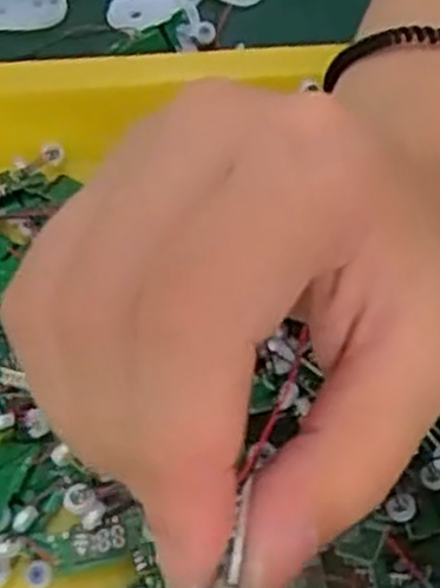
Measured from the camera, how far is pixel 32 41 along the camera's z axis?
0.368m

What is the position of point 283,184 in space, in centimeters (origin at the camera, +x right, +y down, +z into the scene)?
(0.9, -1.6, 13.6)

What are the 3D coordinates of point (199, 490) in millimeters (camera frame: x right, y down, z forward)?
(-3, 27, 129)

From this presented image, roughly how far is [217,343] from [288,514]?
3.2 centimetres

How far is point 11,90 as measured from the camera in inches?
12.48

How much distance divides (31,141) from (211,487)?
0.741 feet

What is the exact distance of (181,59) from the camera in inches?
12.59

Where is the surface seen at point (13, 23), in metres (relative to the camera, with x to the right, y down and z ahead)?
(-0.081, -0.107, 0.372)

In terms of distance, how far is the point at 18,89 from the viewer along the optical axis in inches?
12.48

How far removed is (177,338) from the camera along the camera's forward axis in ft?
0.410

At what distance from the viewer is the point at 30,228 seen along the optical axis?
1.045 ft

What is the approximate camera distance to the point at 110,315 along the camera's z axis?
13.3cm

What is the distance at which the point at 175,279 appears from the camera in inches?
5.04

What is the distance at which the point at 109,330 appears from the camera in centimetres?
13.3
